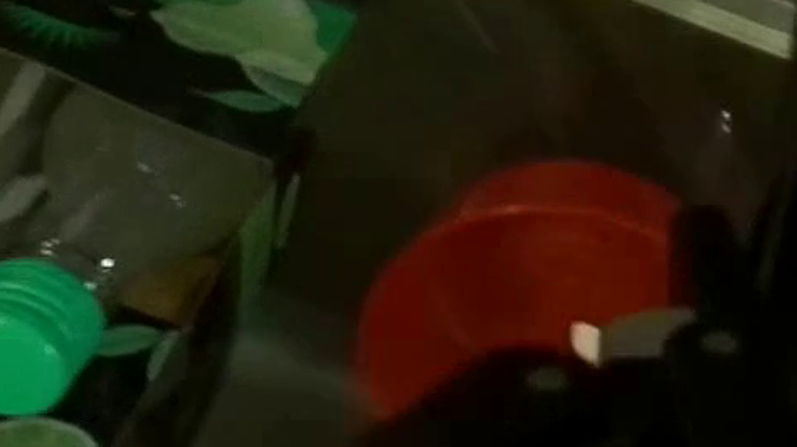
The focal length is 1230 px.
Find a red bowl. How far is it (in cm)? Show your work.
Position in the image: (506, 257)
Opposite edges: (358, 325), (682, 207)
Span in the image = sqrt((682 - 358)^2 + (325 - 207)^2) = 345 px
Physical span: about 10.3 cm
Depth = focal length * physical span / span in the image = 1230 * 10.3 / 345 = 36.7 cm
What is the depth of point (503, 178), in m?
0.375
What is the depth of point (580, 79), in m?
0.382
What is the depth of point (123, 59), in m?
0.272
